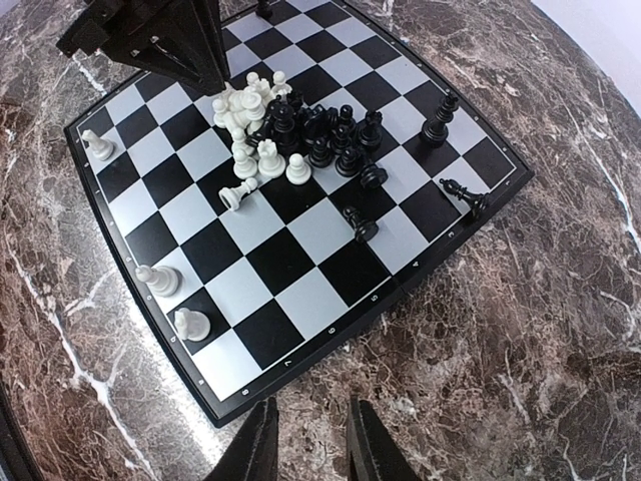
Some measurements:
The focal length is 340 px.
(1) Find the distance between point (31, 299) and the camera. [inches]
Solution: 8.7 inches
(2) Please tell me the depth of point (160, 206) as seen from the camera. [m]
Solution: 0.219 meters
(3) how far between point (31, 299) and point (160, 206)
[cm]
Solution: 15.2 centimeters
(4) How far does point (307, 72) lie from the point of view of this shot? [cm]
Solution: 24.3 centimeters
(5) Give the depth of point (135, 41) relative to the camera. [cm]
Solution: 15.6 centimeters
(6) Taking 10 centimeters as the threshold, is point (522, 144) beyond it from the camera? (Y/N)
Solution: Y
